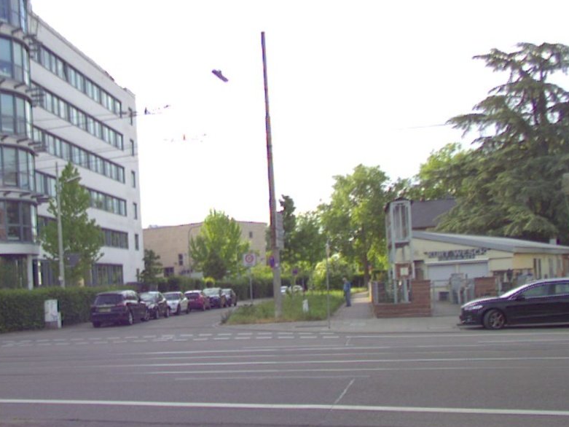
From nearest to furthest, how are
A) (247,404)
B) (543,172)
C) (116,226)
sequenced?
(247,404) → (116,226) → (543,172)

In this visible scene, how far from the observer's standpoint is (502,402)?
10.5 metres

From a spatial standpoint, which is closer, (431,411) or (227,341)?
(431,411)

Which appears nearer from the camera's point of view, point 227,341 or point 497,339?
point 497,339

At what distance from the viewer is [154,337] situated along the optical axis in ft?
85.8

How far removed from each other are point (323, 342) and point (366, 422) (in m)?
12.5

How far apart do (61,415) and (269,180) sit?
2182 cm

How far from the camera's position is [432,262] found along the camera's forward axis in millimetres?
45741

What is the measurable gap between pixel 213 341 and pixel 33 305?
12.3 meters

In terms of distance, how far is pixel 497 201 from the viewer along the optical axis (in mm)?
75353

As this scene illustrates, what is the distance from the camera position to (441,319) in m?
29.1

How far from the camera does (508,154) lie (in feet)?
265

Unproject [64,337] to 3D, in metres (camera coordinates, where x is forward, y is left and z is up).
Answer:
(29.18, 9.15, -4.95)

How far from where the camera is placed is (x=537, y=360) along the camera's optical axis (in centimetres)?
1483

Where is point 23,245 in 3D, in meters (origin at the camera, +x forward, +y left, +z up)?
(40.18, 14.98, -1.65)

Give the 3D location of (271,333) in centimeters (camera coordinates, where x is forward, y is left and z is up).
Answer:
(2643, 49, -419)

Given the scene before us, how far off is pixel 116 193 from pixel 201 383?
2205 inches

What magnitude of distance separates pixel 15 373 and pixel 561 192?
65246 millimetres

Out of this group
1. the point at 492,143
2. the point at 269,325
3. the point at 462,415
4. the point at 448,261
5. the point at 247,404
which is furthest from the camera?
the point at 492,143

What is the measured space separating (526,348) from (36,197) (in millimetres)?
31498

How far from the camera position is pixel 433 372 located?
13.5m

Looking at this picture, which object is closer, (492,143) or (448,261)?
(448,261)

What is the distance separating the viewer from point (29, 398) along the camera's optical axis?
38.7 ft
